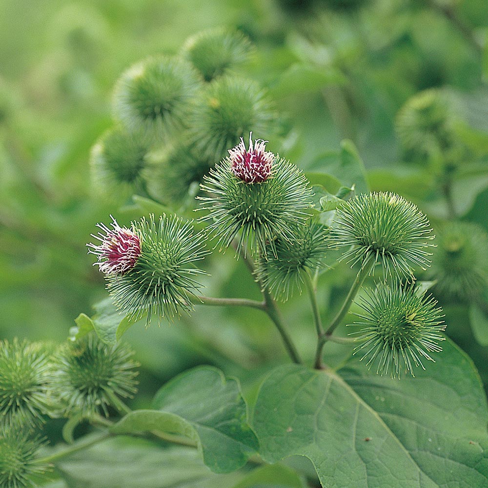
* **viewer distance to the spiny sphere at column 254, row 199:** 28cm
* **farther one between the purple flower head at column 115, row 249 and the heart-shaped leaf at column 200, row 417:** The heart-shaped leaf
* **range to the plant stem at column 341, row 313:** 30cm
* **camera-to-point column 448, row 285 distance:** 35cm
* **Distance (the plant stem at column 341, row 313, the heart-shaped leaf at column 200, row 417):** 7cm
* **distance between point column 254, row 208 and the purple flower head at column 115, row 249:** 4cm
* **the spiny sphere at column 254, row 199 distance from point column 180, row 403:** 10cm
